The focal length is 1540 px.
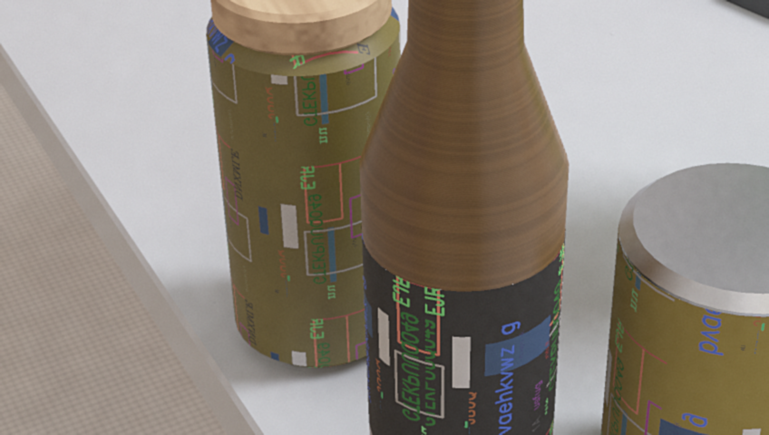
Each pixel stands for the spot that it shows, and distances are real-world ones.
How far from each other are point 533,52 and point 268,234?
269mm

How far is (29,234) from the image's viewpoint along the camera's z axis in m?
2.019

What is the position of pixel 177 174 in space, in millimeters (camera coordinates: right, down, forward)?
(-92, -19, 684)

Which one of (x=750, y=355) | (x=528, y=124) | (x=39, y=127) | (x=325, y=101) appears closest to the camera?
(x=528, y=124)

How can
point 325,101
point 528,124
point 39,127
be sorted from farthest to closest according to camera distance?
point 39,127 > point 325,101 > point 528,124

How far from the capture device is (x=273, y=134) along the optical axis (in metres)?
0.511

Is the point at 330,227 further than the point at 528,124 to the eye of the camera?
Yes

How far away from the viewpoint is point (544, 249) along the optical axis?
0.433 metres

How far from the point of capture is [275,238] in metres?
0.537

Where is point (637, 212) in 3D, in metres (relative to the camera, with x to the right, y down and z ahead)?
(0.077, -0.002, 0.467)

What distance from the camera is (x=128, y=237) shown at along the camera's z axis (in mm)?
648

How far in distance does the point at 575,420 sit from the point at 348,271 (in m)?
0.098

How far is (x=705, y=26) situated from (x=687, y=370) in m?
0.365

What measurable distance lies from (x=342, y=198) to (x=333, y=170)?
1.3cm

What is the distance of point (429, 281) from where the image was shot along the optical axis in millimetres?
430

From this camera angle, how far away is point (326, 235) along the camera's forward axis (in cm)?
53.4

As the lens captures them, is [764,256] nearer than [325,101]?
Yes

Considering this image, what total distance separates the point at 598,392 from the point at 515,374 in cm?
11.8

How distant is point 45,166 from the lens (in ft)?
7.044

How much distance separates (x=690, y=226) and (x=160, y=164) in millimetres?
301

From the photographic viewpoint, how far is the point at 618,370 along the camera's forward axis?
18.93 inches

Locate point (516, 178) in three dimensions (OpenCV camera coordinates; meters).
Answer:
(0.036, -0.011, 0.416)
